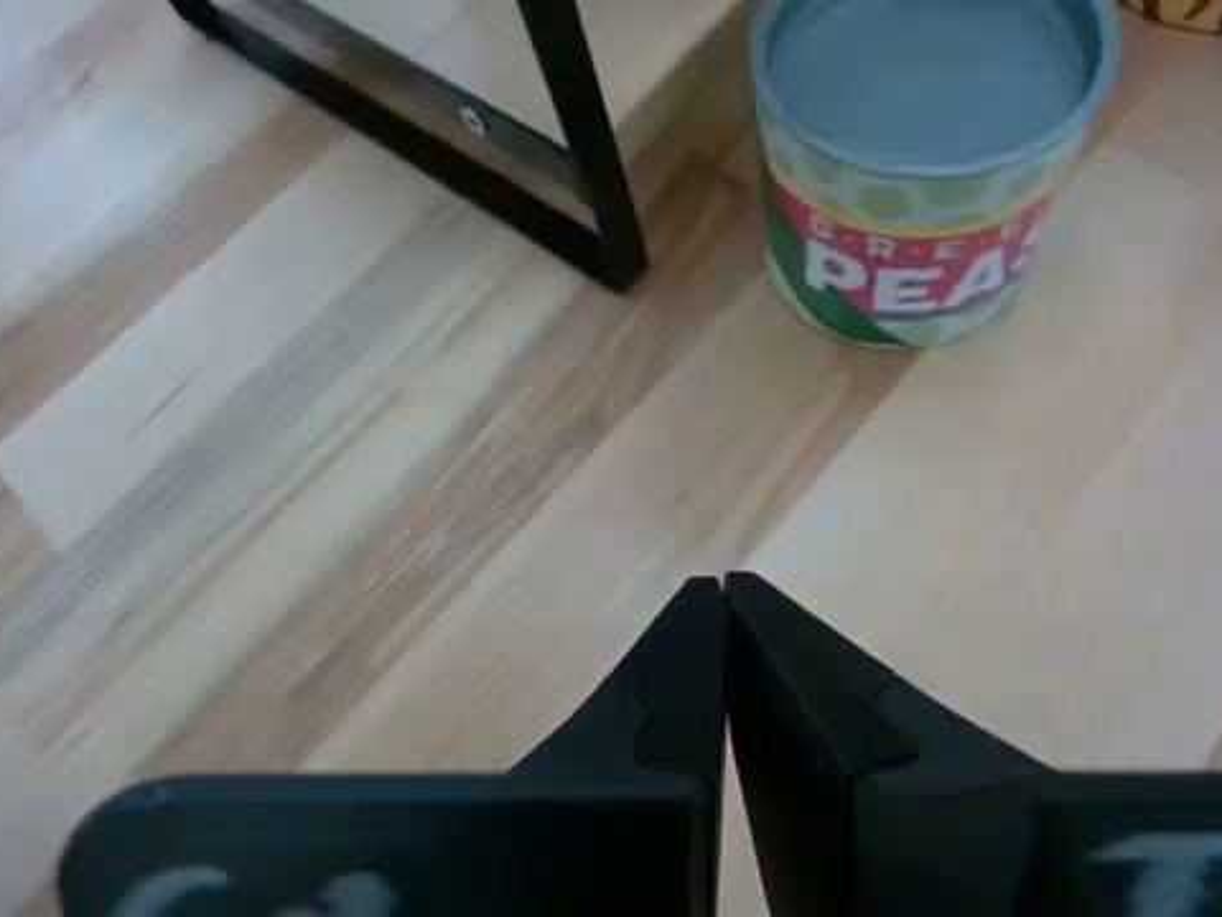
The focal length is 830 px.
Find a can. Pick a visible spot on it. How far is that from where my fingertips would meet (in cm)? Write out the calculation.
Where the fingertips would meet: at (718, 613), depth ≈ 11.0 cm
Can: at (930, 98), depth ≈ 15.1 cm
Forward = object depth - fingertip depth = 15.1 - 11.0 = 4.1 cm
Right of the fingertips ≈ 4.3 cm
Down from the fingertips ≈ -8.8 cm
Total distance = √(forward² + right² + down²) = √(4.1² + 4.3² + (-8.8)²) = 10.6 cm
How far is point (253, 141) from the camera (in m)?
0.252
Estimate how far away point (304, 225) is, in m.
0.234
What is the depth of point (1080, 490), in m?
0.169
